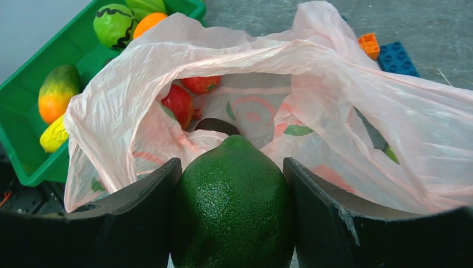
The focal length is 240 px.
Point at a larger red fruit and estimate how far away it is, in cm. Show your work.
Pixel: (201, 85)
Endpoints: (184, 86), (219, 84)
Apparent span = sqrt((219 - 184)^2 + (86 - 84)^2) = 35 px
Physical span: about 5.2 cm
Distance from the camera = focal length * physical span / apparent span = 240 * 5.2 / 35 = 35.7 cm
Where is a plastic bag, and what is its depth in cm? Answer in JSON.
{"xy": [114, 116], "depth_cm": 22.8}
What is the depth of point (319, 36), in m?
0.209
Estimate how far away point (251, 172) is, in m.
0.111
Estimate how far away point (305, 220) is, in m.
0.102
